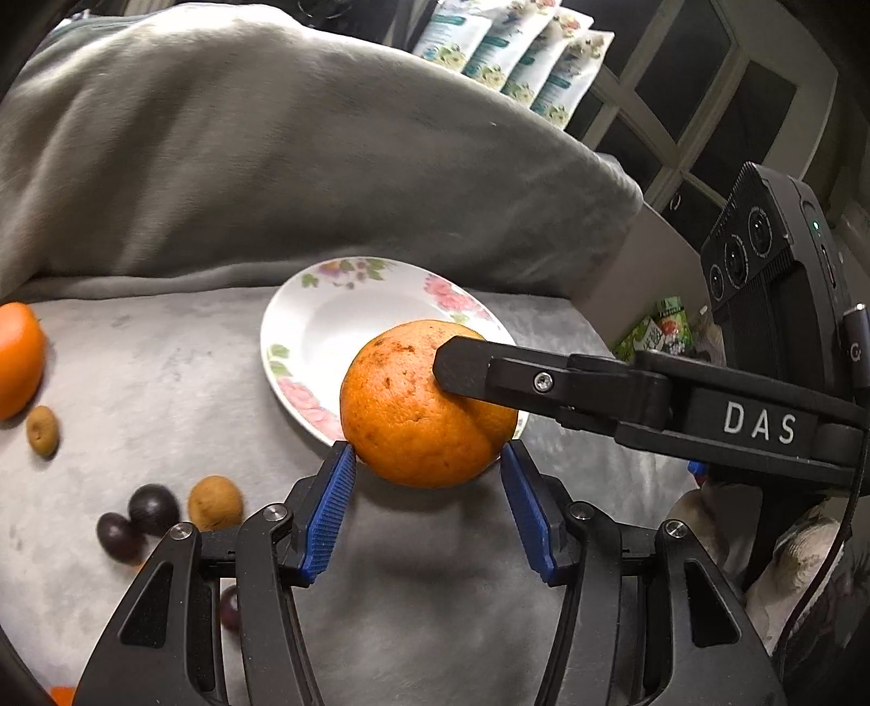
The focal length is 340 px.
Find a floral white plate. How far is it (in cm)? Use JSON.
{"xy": [336, 304], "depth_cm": 22.9}
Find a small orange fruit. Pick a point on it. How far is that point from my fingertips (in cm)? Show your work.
Where the fingertips would meet: at (428, 448), depth ≈ 13.1 cm
Small orange fruit: at (418, 435), depth ≈ 10.9 cm
Ahead = object depth - fingertip depth = 10.9 - 13.1 = -2.2 cm
Right of the fingertips ≈ -0.3 cm
Down from the fingertips ≈ -1.0 cm
Total distance = √(ahead² + right² + down²) = √((-2.2)² + (-0.3)² + (-1.0)²) = 2.4 cm
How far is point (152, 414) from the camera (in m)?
0.14
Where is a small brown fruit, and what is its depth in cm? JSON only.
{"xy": [216, 498], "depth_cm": 11.3}
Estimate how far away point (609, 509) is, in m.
0.21
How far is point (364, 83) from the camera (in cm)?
15.3
